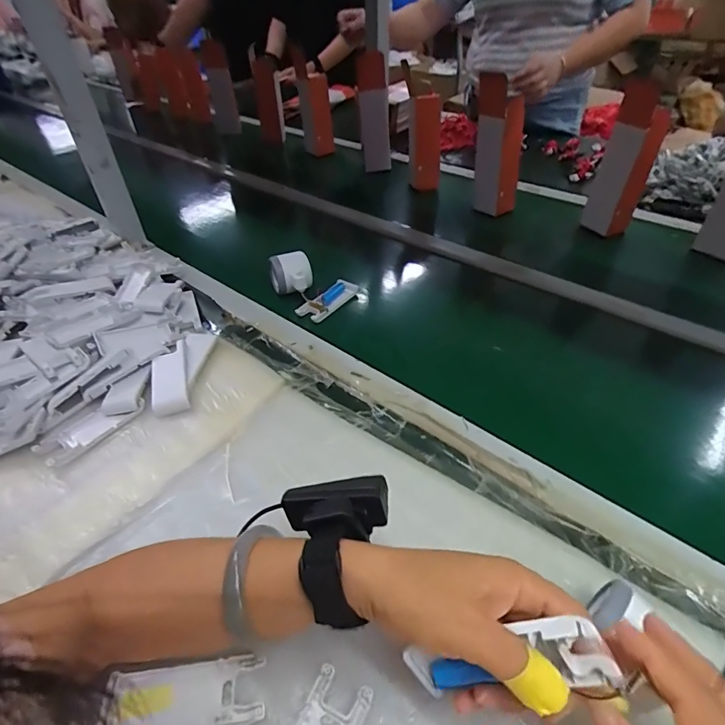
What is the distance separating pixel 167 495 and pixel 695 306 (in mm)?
849

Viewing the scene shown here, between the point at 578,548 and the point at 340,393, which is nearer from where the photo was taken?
the point at 578,548

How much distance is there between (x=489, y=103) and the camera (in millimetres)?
793

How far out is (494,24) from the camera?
116.6 cm

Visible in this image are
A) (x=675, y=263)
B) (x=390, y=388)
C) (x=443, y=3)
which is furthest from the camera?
(x=443, y=3)

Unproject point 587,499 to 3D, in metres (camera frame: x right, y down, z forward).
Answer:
(0.209, 0.127, 0.413)

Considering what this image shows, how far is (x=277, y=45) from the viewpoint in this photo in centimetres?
172.5

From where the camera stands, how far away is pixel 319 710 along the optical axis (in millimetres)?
296

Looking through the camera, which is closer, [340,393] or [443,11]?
[340,393]

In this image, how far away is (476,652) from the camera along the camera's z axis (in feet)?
0.717

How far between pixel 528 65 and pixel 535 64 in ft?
0.058

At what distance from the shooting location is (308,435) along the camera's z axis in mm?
472

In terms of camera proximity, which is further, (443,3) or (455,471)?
(443,3)

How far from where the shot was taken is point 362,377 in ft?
1.760

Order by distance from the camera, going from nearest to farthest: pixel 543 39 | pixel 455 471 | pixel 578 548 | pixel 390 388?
1. pixel 578 548
2. pixel 455 471
3. pixel 390 388
4. pixel 543 39

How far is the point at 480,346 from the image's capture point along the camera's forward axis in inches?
45.04

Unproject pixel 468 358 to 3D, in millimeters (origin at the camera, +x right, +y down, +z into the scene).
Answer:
(282, -11, 1184)

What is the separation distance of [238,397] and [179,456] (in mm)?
88

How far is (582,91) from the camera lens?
1.198 metres

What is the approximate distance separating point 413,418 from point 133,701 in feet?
1.071

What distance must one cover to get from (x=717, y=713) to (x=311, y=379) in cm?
42.8

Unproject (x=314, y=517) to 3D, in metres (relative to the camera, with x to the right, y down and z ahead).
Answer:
(-0.031, 0.100, 0.289)

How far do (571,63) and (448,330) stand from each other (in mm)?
730
